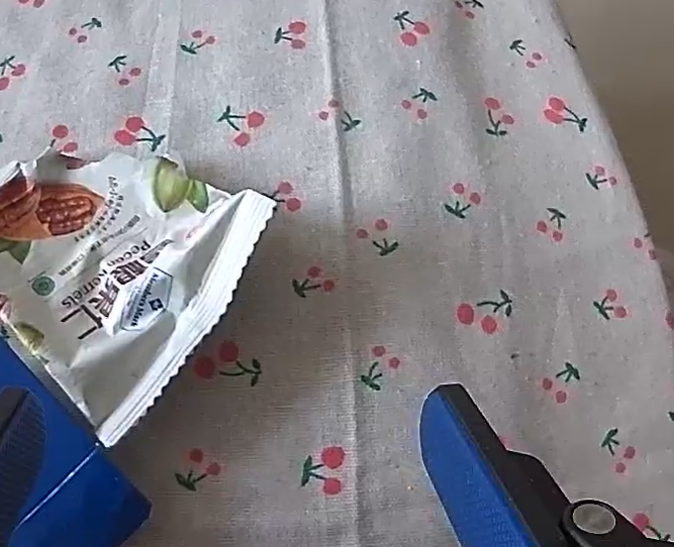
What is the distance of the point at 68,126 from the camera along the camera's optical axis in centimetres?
19.9

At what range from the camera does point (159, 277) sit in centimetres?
16.2

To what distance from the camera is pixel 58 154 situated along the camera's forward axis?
186 millimetres

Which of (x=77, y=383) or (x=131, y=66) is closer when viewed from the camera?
(x=77, y=383)

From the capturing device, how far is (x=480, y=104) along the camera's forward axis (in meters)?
0.21

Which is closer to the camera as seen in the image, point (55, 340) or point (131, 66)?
point (55, 340)

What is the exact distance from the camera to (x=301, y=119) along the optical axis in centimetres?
20.4

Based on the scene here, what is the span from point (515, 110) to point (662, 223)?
1.415ft

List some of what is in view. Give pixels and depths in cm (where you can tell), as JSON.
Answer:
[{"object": "nut bag", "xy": [109, 270], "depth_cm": 17.2}, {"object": "open blue carton", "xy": [27, 493]}]

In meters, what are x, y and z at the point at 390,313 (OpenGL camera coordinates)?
(0.016, -0.012, -0.183)

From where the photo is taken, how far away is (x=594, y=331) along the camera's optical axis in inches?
7.46

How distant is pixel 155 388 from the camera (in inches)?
6.07

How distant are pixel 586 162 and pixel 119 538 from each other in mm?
194

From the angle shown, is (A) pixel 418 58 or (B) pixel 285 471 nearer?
(B) pixel 285 471

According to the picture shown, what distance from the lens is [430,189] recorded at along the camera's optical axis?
0.20m

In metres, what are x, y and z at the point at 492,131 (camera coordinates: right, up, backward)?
(0.056, 0.049, -0.211)

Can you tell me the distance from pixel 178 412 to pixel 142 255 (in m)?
0.05

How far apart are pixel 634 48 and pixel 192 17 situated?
0.61m
